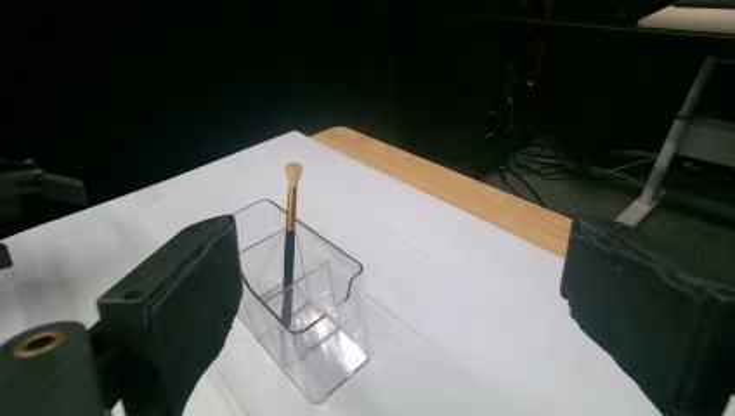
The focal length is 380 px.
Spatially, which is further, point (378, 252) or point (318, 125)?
point (318, 125)

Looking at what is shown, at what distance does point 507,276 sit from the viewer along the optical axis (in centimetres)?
37.1

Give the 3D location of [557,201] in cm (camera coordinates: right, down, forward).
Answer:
(79.5, -2.5, 156.8)

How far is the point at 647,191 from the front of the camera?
142.1cm

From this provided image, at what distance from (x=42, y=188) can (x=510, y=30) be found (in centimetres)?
110.1

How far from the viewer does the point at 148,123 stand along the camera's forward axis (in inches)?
39.93

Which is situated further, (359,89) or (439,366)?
(359,89)

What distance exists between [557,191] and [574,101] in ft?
1.319

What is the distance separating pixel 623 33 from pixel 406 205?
0.767 meters

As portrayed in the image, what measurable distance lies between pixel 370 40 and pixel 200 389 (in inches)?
51.90

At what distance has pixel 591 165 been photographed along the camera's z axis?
1.633m

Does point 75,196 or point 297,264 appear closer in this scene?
point 297,264

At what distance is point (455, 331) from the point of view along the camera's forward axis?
12.75 inches

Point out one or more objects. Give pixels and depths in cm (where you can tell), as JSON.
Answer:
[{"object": "standing brush", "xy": [288, 234], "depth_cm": 29.5}, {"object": "organiser", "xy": [304, 319]}]

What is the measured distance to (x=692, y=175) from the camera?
5.494ft

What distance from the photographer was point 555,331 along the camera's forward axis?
0.318 meters

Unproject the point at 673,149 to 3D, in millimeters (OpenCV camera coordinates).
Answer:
(1075, -204, 1311)

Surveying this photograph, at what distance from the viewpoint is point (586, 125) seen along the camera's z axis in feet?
5.073
